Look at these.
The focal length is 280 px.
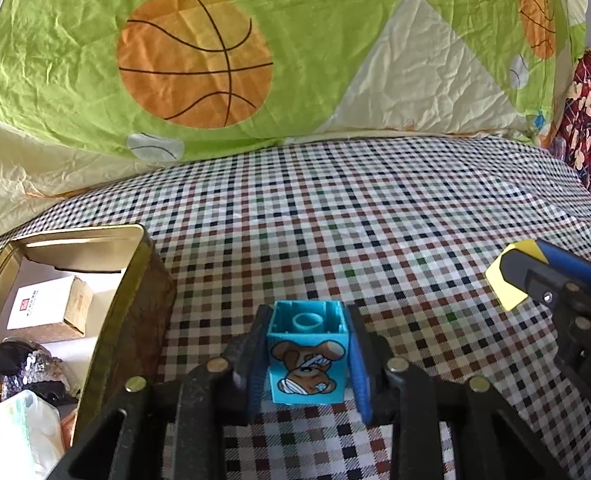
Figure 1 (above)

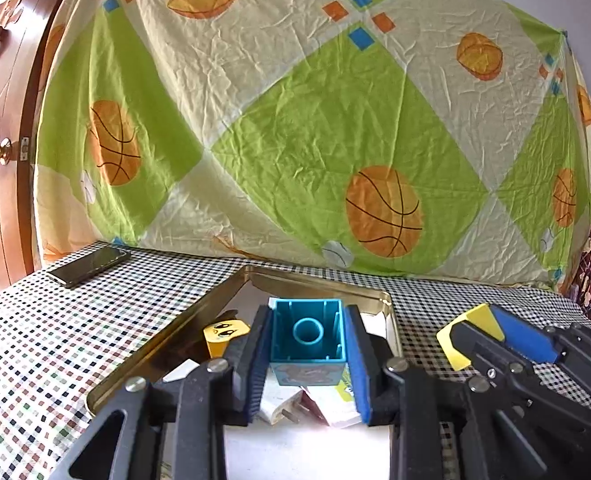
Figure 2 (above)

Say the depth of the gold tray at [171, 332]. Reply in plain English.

It's about 212 mm away.

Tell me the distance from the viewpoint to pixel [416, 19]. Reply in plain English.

Roughly 364 mm.

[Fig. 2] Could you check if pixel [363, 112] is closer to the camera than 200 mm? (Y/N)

N

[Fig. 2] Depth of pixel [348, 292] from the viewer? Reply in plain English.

Looks like 336 mm.

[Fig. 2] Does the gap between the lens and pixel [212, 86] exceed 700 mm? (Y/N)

N

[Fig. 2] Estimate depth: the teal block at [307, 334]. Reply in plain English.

Maybe 121 mm.

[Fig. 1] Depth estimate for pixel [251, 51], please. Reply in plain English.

Somewhere near 222 mm.

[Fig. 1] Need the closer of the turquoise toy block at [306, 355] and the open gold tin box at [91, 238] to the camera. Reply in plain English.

The turquoise toy block is nearer.

